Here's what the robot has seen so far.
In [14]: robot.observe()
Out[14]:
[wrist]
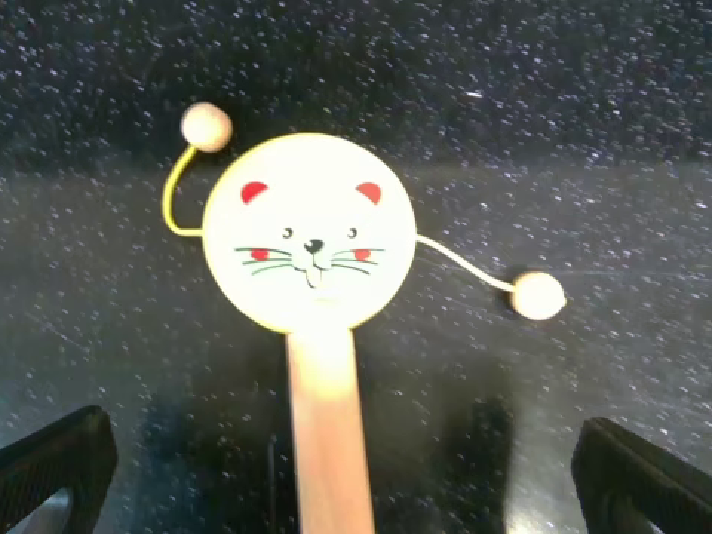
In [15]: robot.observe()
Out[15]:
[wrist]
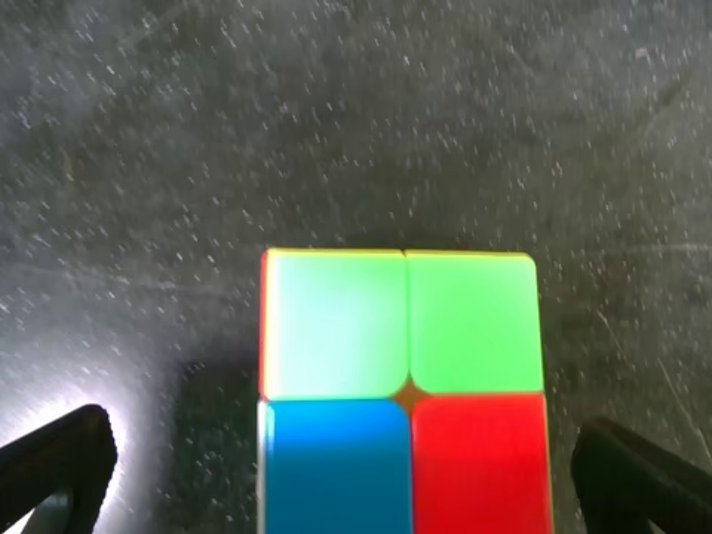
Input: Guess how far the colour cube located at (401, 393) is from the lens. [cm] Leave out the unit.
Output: 8.2
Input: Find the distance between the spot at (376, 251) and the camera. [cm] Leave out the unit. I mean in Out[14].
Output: 10.5
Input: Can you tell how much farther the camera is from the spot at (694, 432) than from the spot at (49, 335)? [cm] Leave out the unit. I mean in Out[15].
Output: 2.3
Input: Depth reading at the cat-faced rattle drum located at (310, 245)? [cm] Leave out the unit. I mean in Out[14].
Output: 10.4
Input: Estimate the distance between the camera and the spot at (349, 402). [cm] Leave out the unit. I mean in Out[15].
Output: 8.0
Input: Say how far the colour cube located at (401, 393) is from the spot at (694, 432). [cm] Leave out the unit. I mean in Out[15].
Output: 11.7
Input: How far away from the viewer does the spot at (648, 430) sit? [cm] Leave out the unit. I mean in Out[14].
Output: 12.1
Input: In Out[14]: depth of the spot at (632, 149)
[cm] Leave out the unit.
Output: 13.3
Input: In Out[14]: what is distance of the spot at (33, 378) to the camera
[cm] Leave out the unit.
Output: 11.5
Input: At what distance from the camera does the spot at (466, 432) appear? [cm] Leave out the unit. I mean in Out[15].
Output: 8.2
